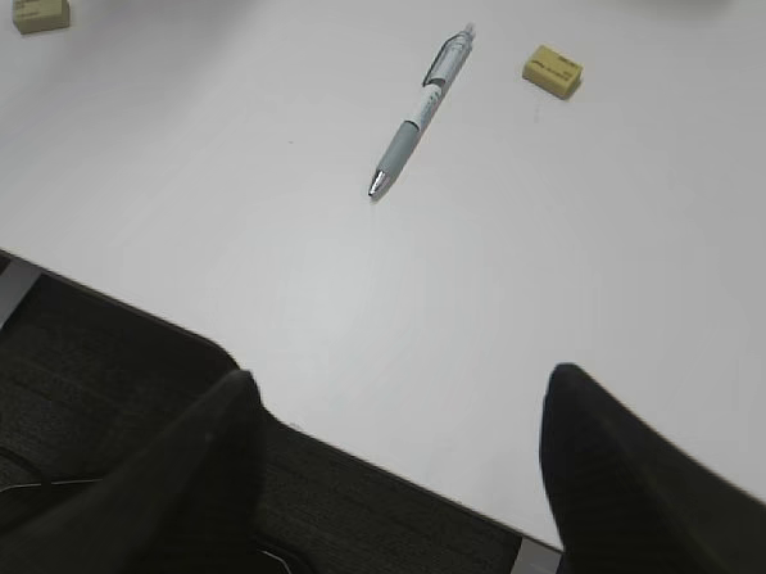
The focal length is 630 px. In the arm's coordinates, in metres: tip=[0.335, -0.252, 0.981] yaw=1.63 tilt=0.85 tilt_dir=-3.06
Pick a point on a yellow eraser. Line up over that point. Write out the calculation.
Yellow eraser: pixel (548, 69)
Spot straight below the gripper: (411, 549)
Gap right in the image ≈ 0.089 m
Gap up in the image ≈ 0.257 m
Image right, in the arm's axes = (cos(yaw), sin(yaw)) = (cos(1.63), sin(1.63)) = (-0.059, 0.998)
Image up, in the arm's axes = (-sin(yaw), cos(yaw)) = (-0.998, -0.059)
Move = gap right × image right + gap up × image up = 0.089 × (-0.059, 0.998) + 0.257 × (-0.998, -0.059) = (-0.262, 0.074) m
Goal = tip + move = (0.335, -0.252) + (-0.262, 0.074) = (0.073, -0.178) m
Length of the move = √((-0.262)² + 0.074²) = 0.272 m
Lined up before the move (within 0.02 m)? 0.272 ≥ 0.02, so no
